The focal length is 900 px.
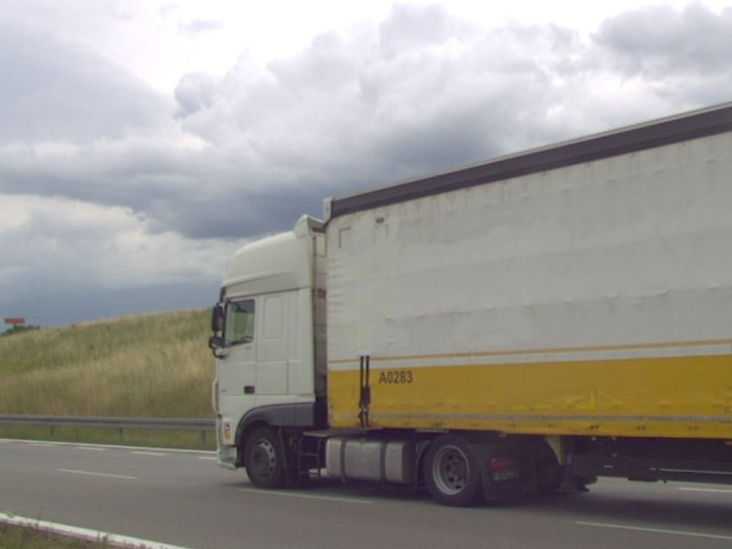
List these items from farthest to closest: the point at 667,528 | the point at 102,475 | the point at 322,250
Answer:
the point at 102,475
the point at 322,250
the point at 667,528

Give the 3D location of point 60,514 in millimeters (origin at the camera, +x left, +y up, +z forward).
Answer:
(3678, -2814, 10909)

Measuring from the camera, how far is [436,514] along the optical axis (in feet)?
33.3

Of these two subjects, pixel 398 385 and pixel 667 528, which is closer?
pixel 667 528

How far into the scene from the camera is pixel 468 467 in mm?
11015

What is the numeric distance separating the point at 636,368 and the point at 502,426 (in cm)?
187

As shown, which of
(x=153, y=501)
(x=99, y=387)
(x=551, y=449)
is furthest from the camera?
(x=99, y=387)

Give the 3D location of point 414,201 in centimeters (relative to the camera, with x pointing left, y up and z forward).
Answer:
(-62, 88, 1160)

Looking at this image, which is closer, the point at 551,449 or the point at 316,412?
the point at 551,449

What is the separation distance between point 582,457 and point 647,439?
0.98 meters

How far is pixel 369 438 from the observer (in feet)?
39.5

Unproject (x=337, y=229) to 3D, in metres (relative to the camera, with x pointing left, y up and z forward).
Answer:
(0.38, 0.60, 12.74)

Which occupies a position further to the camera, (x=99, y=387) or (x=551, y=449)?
(x=99, y=387)

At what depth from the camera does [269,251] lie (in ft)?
45.5

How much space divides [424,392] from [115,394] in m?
27.7

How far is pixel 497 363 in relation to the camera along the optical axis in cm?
1043

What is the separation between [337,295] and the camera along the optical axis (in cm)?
1263

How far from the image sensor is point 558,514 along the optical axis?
992 centimetres

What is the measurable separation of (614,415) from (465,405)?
80.6 inches

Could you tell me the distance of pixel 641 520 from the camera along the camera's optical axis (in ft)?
30.9

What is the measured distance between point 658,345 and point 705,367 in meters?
0.54

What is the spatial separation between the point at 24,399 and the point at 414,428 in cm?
3486

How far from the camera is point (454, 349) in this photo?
1091 cm
